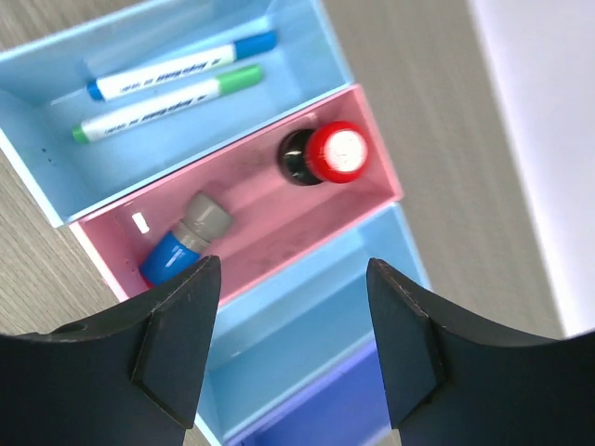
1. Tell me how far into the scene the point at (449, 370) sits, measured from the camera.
6.9 cm
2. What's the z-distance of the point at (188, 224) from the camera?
22.7 cm
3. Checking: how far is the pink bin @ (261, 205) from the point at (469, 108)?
21.2 cm
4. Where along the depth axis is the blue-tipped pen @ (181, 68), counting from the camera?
22.7 cm
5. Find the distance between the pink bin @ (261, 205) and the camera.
26.9 cm
